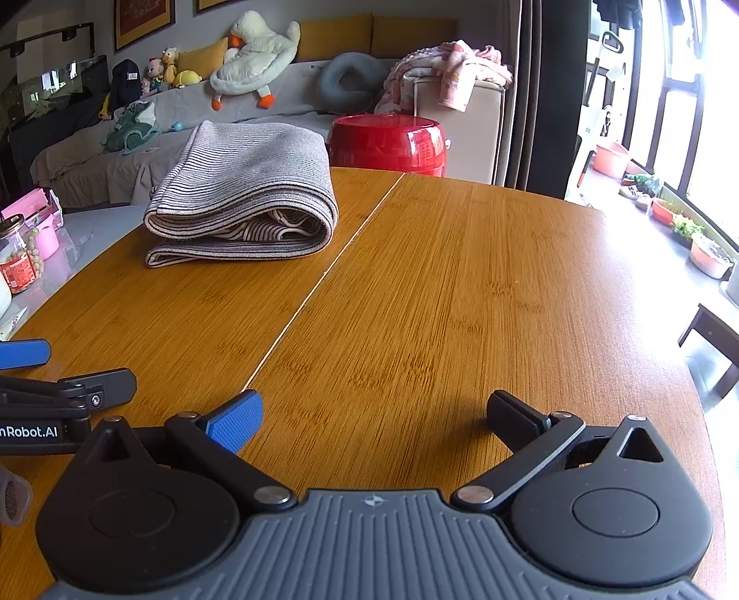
> Would the spot at (261, 51) be more than 290 cm from the camera in this shot?
No.
> If I'm looking through this camera, how far away is the spot at (157, 121)? Use a full sentence.
Measured from the camera, the spot at (157, 121) is 154.1 cm away.
> please estimate depth for the spot at (176, 559)
Use a full sentence.
The estimated depth of the spot at (176, 559) from the camera is 3.7 cm.
> Can you see whether the spot at (142, 199) or the spot at (392, 243) is farther from the camera? Use a full sentence.
Of the spot at (142, 199) and the spot at (392, 243), the one sitting further away is the spot at (142, 199).
> What's the distance between the spot at (343, 350) and the spot at (411, 176)? Use a full sentence.
The distance separating the spot at (343, 350) and the spot at (411, 176) is roughly 29.7 cm.
> For this image, determine the depth of the spot at (411, 176). Use a full sentence.
Along the camera's viewing axis, the spot at (411, 176) is 40.2 cm out.
